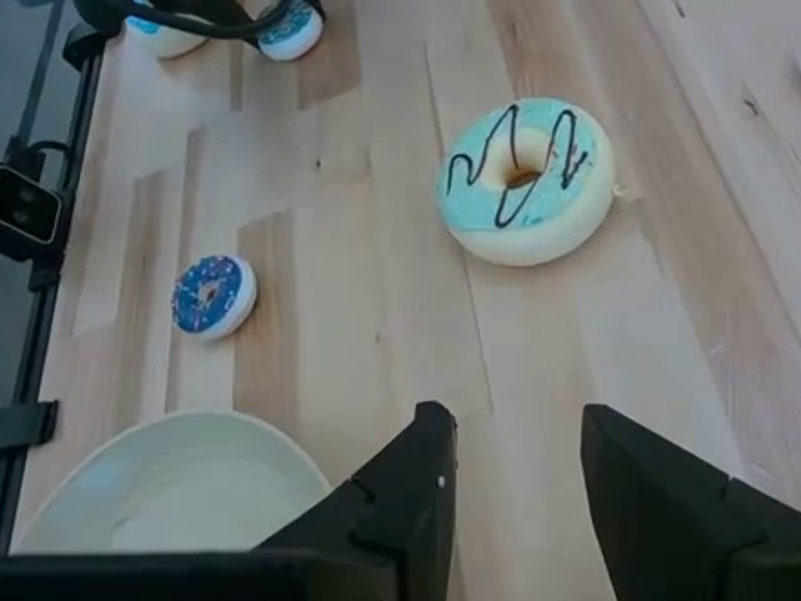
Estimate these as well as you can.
Operator: Cutting a strip off one side of this photo to lose the tiny pale donut at pixel (x=527, y=167) but keep the tiny blue donut at pixel (x=213, y=302), which side should I cut, right or left?
Robot: right
Operator: Would pulling the tiny pale donut at pixel (x=527, y=167) to the right bring it closer to the centre of the photo?
Robot: no
Operator: Zoomed in at the top of this image and scrolling down, which of the tiny pale donut at pixel (x=527, y=167) or the tiny blue donut at pixel (x=213, y=302) comes into view first?
Robot: the tiny pale donut
